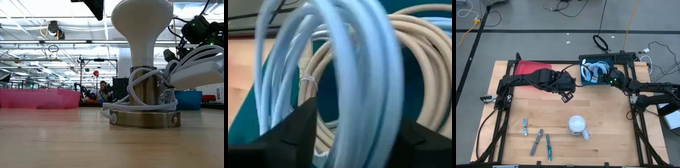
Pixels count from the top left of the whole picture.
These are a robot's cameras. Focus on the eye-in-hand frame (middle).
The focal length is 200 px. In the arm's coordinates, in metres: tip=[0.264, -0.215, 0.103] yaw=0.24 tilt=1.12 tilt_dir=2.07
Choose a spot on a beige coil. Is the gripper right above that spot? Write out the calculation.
Beige coil: at (439, 51)
Where the gripper would land: (387, 160)
Offset right in the image: about 0.067 m
Offset up in the image: about 0.051 m
Image right, in the arm's axes = (cos(yaw), sin(yaw)) = (cos(0.24), sin(0.24)) = (0.971, 0.238)
Image up, in the arm's axes = (-sin(yaw), cos(yaw)) = (-0.238, 0.971)
Move = offset right * image right + offset up * image up = 0.067 * (0.971, 0.238) + 0.051 * (-0.238, 0.971) = (0.053, 0.065) m
Goal = tip + move = (0.264, -0.215) + (0.053, 0.065) = (0.317, -0.150) m
Length of the move = sqrt(0.053^2 + 0.065^2) = 0.084 m
Lined up (within 0.02 m)? 0.084 >= 0.02, so no
